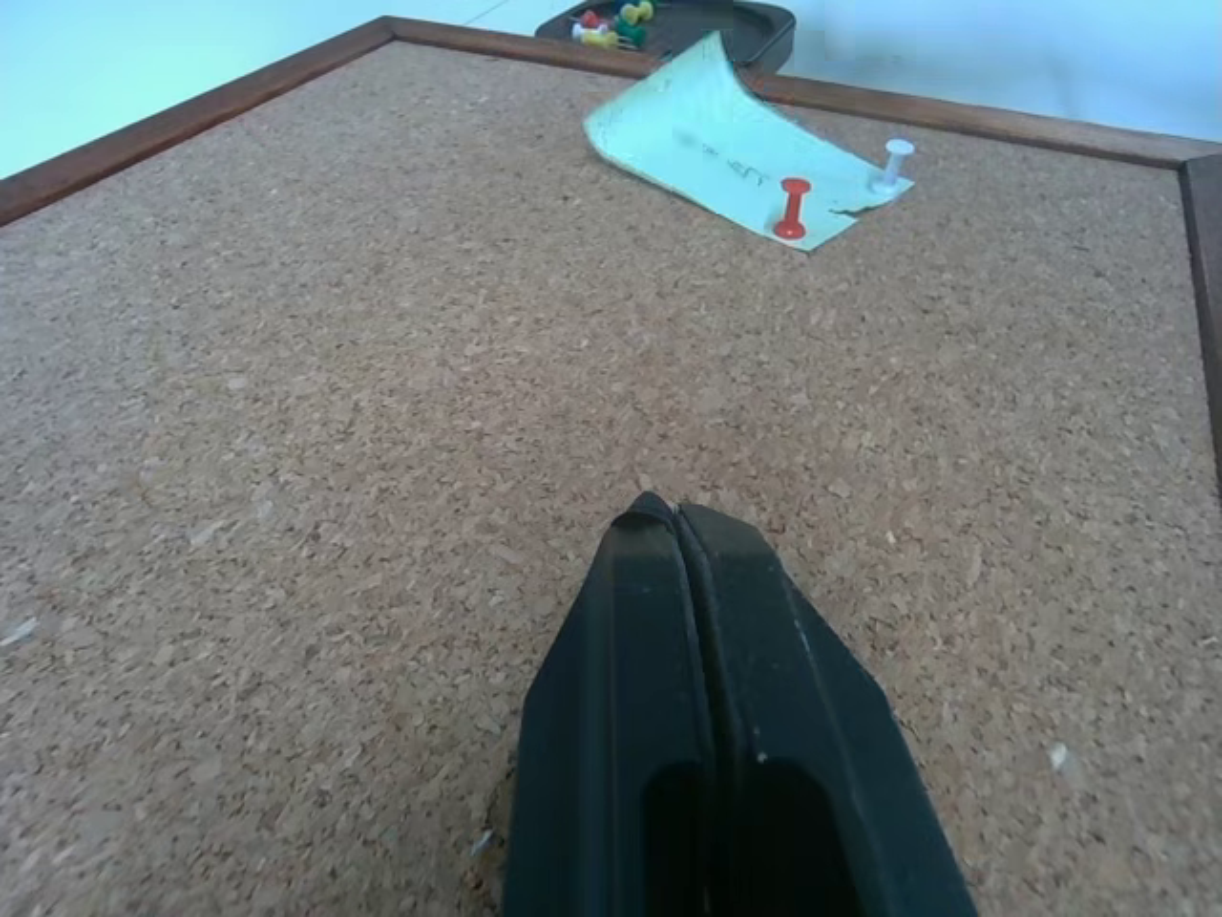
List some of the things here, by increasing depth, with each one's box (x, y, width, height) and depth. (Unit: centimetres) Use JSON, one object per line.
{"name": "cork board", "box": [0, 44, 1222, 871], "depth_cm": 13.2}
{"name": "red push pin", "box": [773, 178, 38, 63], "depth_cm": 17.6}
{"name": "white push pin", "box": [873, 138, 42, 57], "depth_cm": 18.4}
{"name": "light green paper note", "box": [584, 32, 329, 218], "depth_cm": 21.5}
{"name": "yellow push pin", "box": [580, 29, 39, 19], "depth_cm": 27.4}

